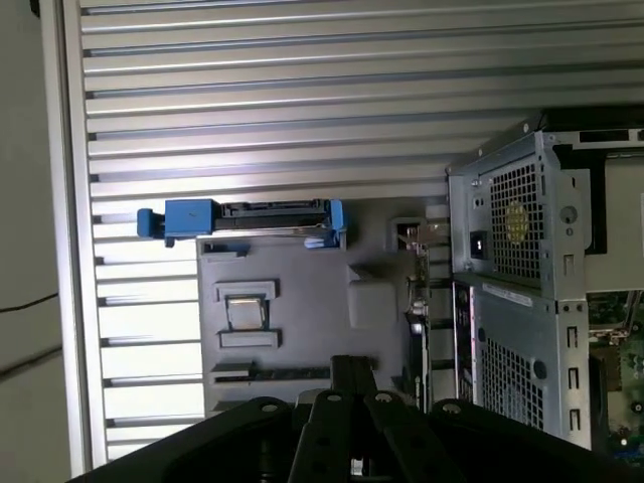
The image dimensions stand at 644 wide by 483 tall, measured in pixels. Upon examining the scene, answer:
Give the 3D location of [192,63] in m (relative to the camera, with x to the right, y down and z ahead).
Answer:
(-0.125, -0.175, 0.378)

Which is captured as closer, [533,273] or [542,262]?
[542,262]

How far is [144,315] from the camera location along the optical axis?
0.381m

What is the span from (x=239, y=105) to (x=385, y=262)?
20.4cm

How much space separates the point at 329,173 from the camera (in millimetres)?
379

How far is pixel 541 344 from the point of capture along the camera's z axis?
224 millimetres

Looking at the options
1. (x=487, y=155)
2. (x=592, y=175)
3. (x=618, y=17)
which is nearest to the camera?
(x=592, y=175)

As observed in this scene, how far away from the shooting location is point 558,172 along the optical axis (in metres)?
0.208

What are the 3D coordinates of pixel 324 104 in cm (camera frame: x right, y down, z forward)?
(0.2, -13.5, 37.8)

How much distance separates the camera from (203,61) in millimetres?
378

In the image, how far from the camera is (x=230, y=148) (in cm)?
37.9

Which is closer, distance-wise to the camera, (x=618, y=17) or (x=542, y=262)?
(x=542, y=262)

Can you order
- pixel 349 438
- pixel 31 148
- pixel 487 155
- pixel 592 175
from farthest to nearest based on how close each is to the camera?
pixel 31 148, pixel 487 155, pixel 592 175, pixel 349 438

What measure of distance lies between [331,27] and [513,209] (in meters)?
0.243

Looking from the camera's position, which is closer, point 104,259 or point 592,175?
point 592,175

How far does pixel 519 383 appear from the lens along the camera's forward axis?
252 millimetres

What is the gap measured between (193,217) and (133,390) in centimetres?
25.1

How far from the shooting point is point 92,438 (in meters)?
0.383

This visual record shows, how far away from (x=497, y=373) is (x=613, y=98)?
0.293m

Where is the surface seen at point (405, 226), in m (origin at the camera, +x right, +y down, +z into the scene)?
(0.069, -0.016, 0.336)

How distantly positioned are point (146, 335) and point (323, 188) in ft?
0.728

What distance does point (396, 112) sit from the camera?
378 mm

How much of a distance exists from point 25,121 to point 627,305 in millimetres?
1522
